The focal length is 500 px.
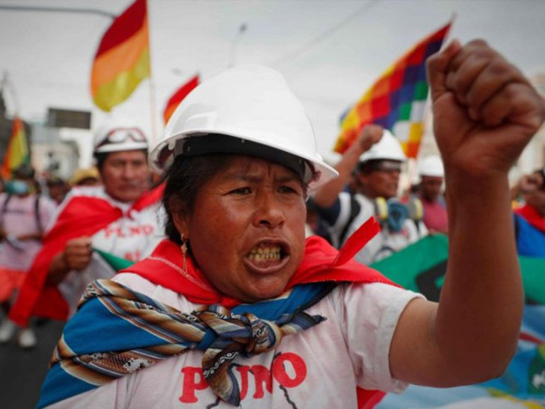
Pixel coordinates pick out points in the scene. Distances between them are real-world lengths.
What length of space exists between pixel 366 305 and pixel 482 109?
2.31 feet

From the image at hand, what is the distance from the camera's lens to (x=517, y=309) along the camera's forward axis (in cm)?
107

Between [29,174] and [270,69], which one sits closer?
[270,69]

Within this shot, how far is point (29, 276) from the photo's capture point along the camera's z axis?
12.1 feet

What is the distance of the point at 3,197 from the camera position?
723cm

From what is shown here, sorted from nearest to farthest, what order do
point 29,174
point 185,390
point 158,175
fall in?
point 185,390, point 158,175, point 29,174

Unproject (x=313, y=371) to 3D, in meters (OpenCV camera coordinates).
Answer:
(0.11, 0.47, 1.41)

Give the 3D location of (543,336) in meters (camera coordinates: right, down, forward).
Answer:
(1.47, 0.71, 2.71)

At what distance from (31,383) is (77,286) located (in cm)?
168

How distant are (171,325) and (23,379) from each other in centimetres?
409

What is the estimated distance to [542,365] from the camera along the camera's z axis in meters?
2.57

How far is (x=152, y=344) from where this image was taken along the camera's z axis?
1407 mm

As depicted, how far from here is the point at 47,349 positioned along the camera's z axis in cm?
574

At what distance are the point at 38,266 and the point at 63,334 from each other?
2.48 m

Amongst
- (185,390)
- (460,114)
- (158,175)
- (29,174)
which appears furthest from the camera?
(29,174)

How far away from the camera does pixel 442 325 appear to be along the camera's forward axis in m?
1.15

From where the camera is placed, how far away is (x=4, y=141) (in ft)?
148

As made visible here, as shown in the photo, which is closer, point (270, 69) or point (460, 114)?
point (460, 114)

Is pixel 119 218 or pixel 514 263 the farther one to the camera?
pixel 119 218

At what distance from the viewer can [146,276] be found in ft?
5.18

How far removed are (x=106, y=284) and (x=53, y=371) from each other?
28 cm

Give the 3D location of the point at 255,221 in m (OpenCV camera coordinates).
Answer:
(-0.05, 0.05, 1.48)

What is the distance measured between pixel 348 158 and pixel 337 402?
93.6 inches
